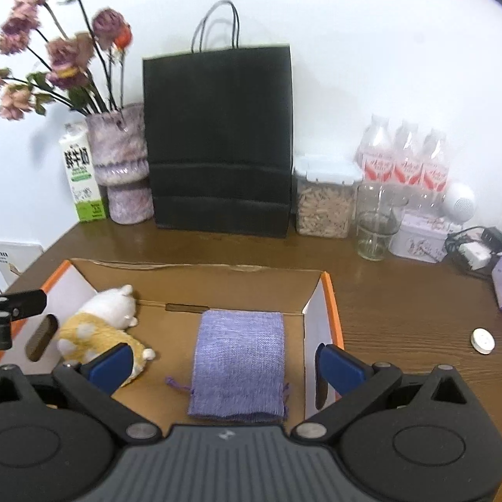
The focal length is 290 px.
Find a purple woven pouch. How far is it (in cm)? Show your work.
Pixel: (239, 362)
Opposite edges: (193, 364), (285, 368)
Apparent size = √((285 - 193)² + (368 - 364)²) = 92 px
Actual size ≈ 9.5 cm
Distance from the camera = focal length × actual size / apparent size = 290 × 9.5 / 92 = 29.9 cm
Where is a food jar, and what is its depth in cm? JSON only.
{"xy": [324, 199], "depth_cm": 45.0}
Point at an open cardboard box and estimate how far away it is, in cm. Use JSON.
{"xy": [189, 269], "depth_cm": 33.0}
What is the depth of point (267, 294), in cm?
33.3
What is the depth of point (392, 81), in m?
0.37
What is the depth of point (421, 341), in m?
0.30
